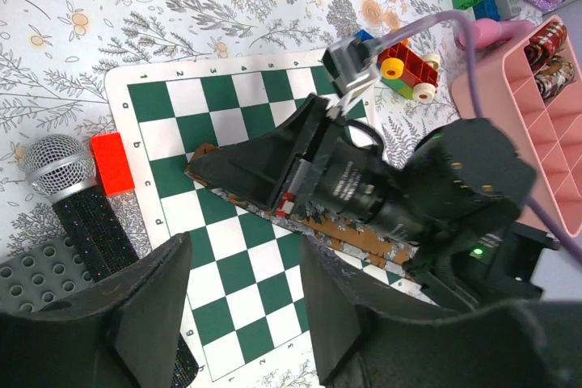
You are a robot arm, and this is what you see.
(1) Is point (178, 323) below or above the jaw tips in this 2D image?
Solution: Below
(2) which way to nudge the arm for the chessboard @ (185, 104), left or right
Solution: Left
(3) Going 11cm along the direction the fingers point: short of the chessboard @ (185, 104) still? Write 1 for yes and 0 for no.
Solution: 1
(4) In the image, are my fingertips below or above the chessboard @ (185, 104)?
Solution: Below
